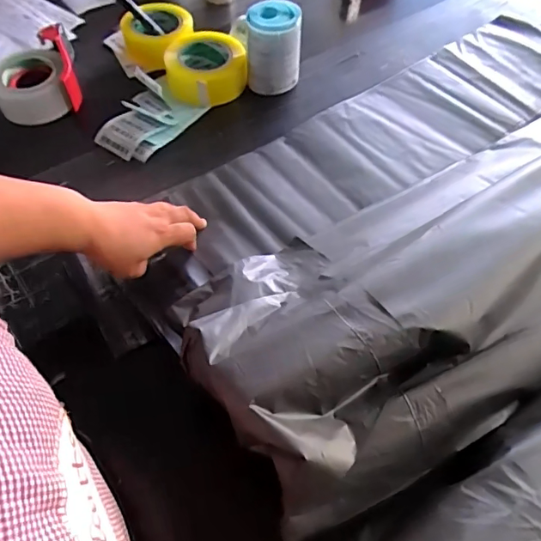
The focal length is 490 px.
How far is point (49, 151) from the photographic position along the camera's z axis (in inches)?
30.40

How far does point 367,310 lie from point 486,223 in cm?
16.1

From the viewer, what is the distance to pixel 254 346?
0.420 metres

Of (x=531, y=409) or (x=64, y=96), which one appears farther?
(x=64, y=96)

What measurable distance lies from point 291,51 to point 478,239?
44.2 centimetres

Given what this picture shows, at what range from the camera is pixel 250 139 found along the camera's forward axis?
733 millimetres

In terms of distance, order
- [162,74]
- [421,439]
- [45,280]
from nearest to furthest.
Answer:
[421,439] → [45,280] → [162,74]

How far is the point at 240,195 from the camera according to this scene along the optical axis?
663mm

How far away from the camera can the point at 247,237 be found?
24.32 inches

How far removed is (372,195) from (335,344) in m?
0.312

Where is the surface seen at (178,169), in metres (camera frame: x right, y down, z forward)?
(-0.130, -0.140, 0.700)

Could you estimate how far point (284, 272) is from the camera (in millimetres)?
533

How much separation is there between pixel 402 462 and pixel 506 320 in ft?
0.525

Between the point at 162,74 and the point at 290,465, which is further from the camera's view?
the point at 162,74

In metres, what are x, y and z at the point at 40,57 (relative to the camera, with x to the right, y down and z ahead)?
(-0.354, -0.326, 0.779)

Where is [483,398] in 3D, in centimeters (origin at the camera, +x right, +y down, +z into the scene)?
(20.4, 12.3, 46.2)

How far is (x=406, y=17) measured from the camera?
3.070 feet

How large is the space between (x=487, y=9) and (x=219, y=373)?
888mm

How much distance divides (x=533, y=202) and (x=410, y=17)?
582 mm

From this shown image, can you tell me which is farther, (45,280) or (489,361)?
(45,280)

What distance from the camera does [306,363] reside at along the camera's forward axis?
1.312 feet

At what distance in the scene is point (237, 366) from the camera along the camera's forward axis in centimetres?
40.8

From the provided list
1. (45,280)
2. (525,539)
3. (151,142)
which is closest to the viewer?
(525,539)
